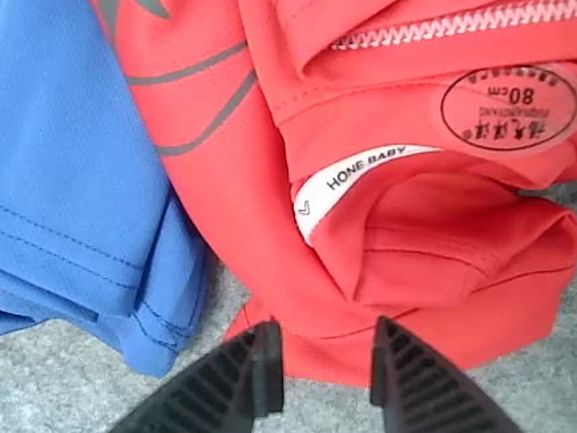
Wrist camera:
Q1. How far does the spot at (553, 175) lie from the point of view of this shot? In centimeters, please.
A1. 15

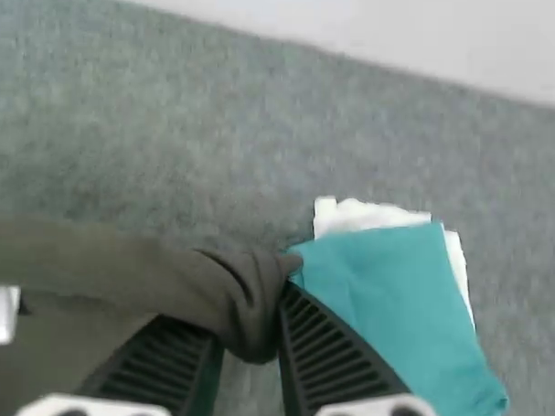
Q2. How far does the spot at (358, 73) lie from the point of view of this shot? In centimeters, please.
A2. 48

